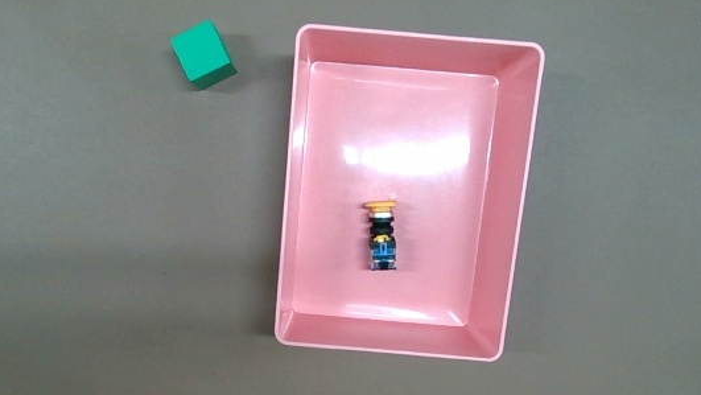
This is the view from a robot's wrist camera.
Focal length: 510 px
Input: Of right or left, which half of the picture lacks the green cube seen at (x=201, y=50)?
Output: Right
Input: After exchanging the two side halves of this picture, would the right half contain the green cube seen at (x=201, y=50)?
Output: Yes
